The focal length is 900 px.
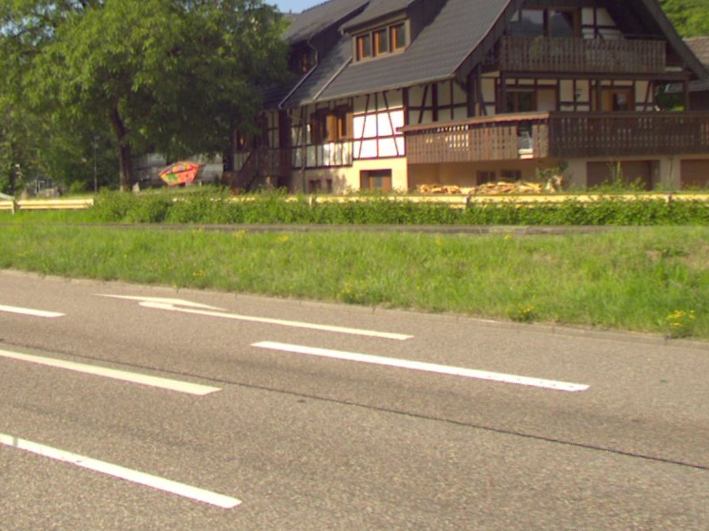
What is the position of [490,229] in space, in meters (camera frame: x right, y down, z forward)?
(1.65, -0.47, 11.89)

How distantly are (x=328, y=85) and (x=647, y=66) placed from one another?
1066 centimetres

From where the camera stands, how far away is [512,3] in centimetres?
2830

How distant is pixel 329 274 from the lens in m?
11.0

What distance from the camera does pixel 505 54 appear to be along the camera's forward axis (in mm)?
28366

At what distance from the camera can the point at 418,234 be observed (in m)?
12.0

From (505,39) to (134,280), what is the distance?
19611mm

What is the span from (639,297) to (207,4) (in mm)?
28389

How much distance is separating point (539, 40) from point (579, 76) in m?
3.58

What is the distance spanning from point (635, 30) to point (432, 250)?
24.1 m

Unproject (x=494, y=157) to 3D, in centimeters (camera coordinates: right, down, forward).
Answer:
(420, -327, 2907)

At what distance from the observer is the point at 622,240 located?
1082cm

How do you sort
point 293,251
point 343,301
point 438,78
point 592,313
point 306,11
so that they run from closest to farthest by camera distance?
point 592,313 → point 343,301 → point 293,251 → point 438,78 → point 306,11

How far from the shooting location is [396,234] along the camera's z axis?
12.2 metres

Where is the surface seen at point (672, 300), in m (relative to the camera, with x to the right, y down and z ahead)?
(2.84, 0.28, 9.06)

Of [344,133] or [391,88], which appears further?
[344,133]

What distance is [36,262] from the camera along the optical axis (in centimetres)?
1358

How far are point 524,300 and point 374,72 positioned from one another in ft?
74.5

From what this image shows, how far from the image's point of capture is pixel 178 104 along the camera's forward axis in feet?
118

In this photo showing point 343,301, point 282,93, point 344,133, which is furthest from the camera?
point 282,93

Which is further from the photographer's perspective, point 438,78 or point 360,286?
point 438,78

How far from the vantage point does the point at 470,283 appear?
33.3ft

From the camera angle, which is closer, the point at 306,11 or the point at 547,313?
the point at 547,313
